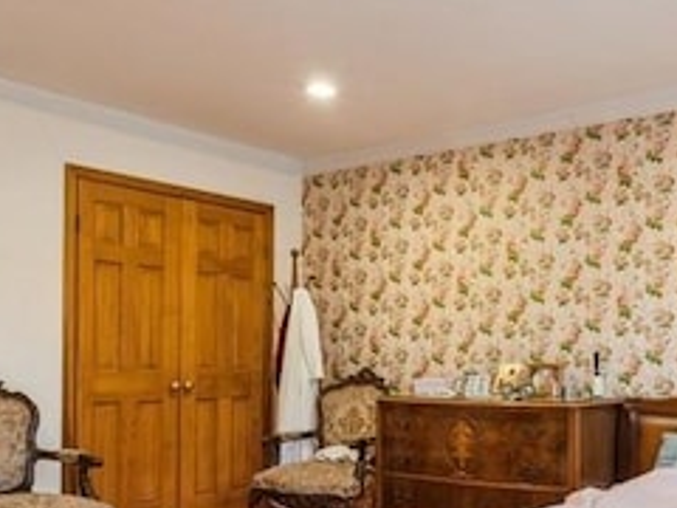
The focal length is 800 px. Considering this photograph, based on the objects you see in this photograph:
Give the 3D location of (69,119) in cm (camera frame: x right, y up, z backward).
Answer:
(-134, 67, -494)

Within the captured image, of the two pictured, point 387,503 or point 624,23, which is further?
point 387,503

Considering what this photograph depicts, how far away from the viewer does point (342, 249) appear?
560 cm

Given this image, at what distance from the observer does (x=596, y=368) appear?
4.05m

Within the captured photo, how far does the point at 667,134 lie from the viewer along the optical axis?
3966mm

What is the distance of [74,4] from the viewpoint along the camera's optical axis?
3.63 meters

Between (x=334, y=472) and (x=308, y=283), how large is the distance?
162 cm

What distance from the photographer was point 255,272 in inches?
222

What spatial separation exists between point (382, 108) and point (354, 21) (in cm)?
113

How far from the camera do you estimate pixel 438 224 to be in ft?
16.4

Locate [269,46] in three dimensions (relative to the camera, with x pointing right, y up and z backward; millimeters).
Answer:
(-248, 886, -3869)

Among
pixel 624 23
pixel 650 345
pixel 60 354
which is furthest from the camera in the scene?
pixel 60 354

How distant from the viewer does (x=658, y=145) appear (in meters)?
3.99

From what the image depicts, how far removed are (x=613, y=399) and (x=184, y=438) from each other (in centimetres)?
266

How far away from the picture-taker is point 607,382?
399 centimetres

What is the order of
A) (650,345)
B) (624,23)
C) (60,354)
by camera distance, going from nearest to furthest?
(624,23) < (650,345) < (60,354)

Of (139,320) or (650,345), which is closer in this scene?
(650,345)

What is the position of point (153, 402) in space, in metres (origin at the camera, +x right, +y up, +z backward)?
(-1.02, -0.89, -5.07)

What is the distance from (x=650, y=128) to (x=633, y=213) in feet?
1.47

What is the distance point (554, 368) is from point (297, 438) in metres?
1.83

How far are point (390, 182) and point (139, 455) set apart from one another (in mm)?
2228

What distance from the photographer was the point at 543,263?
14.5 feet

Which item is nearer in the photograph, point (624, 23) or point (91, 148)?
point (624, 23)
